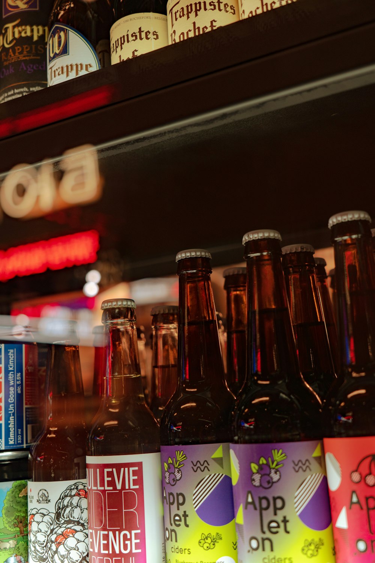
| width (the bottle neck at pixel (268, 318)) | 0.03m |
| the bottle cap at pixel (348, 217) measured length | 0.03m |
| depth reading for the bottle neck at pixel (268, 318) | 0.57m |
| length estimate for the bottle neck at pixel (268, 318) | 0.10m |
